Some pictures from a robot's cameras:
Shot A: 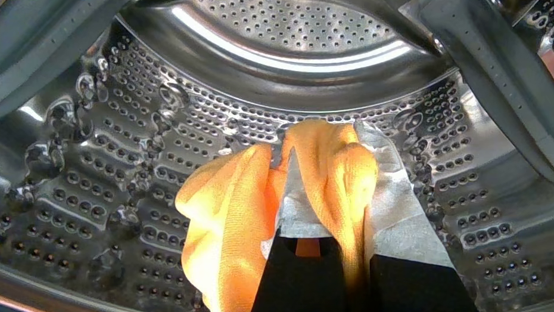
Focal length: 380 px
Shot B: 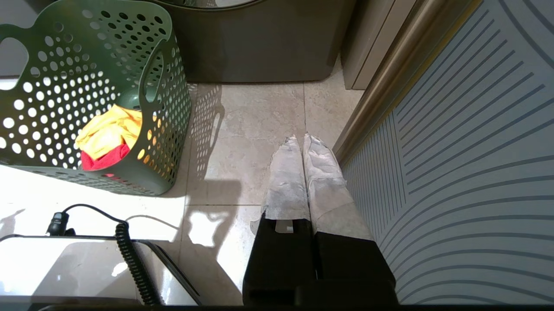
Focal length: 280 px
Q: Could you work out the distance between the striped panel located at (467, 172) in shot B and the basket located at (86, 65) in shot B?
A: approx 83.1 centimeters
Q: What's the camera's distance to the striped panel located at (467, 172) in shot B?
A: It's roughly 22.8 centimeters from the lens.
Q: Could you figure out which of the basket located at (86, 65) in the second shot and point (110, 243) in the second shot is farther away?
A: The basket located at (86, 65) in the second shot sits farther back.
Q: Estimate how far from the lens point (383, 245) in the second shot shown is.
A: I'd say 38.2 centimeters.
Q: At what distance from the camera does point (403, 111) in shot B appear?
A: About 34.1 centimeters.
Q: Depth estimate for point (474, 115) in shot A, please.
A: The camera is 43.3 centimeters from point (474, 115) in shot A.
